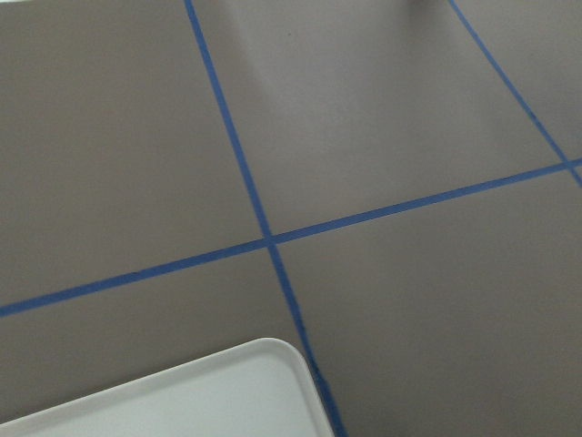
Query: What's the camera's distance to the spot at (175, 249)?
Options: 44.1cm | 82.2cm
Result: 44.1cm
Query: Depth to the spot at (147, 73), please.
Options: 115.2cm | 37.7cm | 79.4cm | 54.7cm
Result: 54.7cm
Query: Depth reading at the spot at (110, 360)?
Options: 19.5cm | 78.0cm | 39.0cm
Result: 39.0cm
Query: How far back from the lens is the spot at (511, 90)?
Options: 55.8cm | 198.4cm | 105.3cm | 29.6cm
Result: 55.8cm
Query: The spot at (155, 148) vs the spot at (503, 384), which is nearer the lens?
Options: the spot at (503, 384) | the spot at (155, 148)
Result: the spot at (503, 384)
